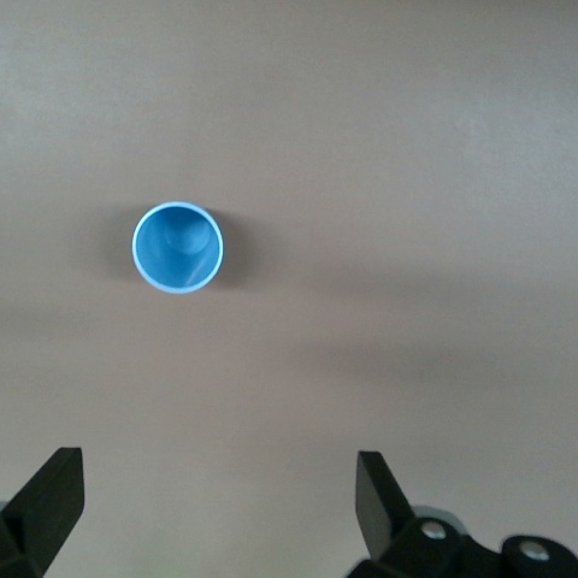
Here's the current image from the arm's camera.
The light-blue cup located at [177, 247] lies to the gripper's left.
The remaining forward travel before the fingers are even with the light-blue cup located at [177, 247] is 35 centimetres.
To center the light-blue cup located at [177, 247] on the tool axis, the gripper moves 7 centimetres left and 7 centimetres up.
